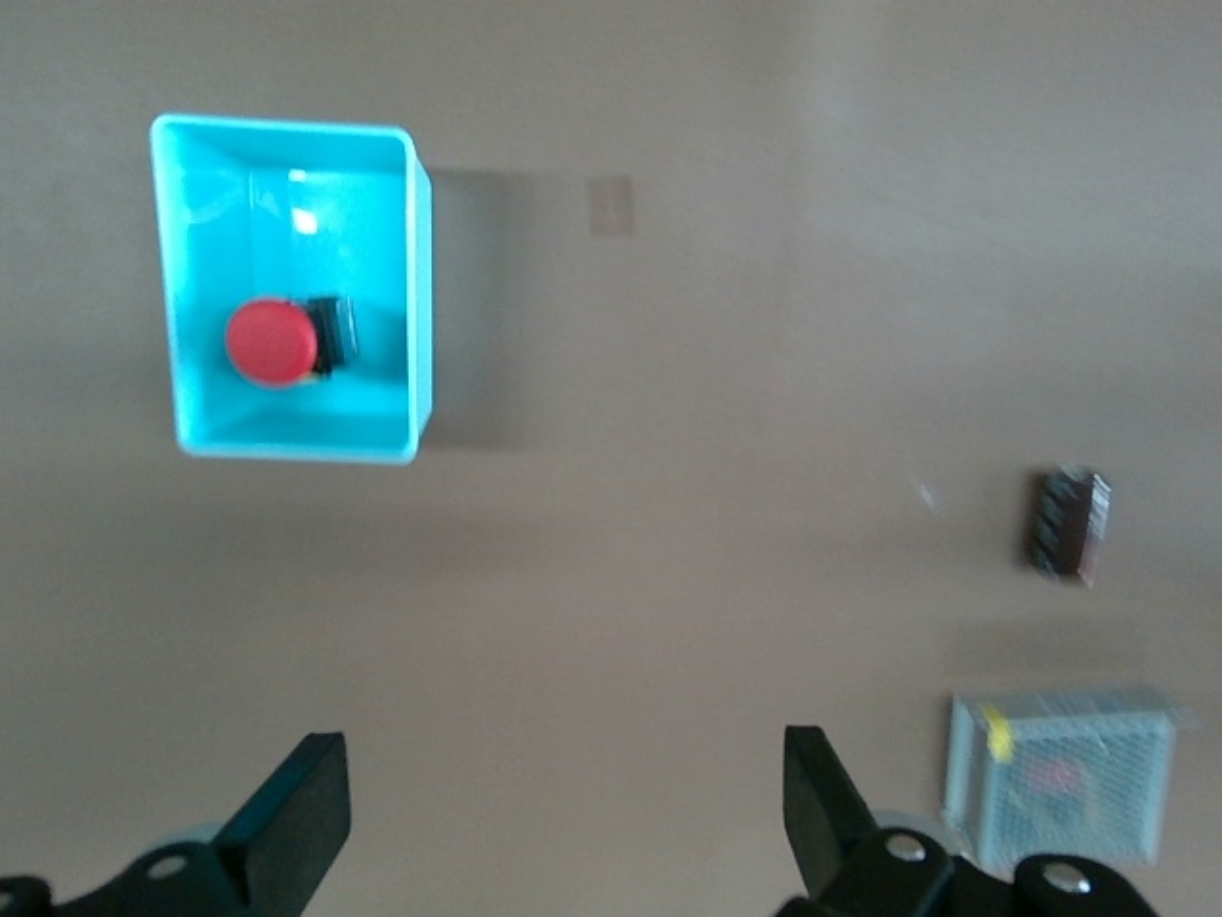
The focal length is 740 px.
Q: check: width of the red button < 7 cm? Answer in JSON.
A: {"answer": true}
